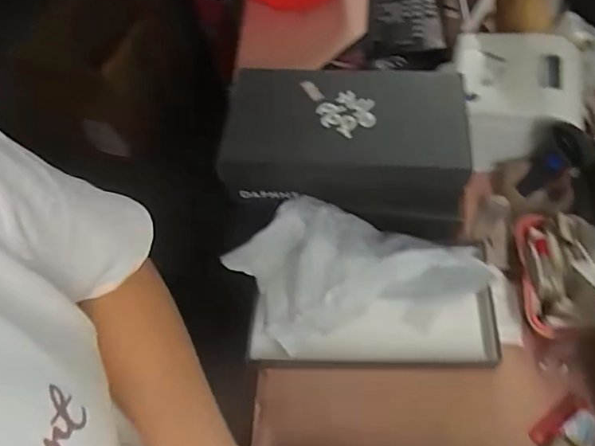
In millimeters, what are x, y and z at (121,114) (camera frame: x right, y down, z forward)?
(-589, -377, 1838)

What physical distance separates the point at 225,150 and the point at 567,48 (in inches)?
20.88

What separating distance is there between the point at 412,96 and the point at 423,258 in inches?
7.81

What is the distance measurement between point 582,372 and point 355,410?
278mm

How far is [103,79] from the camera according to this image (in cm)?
178.5

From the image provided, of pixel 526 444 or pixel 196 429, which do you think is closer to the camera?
pixel 196 429

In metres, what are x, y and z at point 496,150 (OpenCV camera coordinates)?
(0.307, -0.111, 0.755)

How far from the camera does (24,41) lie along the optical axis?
179.6cm

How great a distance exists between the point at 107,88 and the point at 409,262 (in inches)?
59.36

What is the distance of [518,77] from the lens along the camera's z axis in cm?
70.3

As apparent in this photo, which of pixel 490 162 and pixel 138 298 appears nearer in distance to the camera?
pixel 138 298

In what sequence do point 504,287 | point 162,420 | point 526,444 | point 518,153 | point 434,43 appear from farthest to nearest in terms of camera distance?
point 434,43
point 518,153
point 504,287
point 526,444
point 162,420

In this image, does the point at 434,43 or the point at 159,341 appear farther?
the point at 434,43

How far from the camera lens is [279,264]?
0.646m

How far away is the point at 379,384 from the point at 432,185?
0.255 metres

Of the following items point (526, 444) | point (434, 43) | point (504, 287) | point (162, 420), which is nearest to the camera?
point (162, 420)

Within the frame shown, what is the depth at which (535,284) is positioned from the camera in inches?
24.03

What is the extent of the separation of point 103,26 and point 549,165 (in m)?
1.473

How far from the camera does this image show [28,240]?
286 mm

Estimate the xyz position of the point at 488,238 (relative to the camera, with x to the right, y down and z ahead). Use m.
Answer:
(0.269, 0.022, 0.698)

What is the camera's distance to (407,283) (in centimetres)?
60.0

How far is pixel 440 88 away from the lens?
0.624 m

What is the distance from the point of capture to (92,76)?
179.2 cm
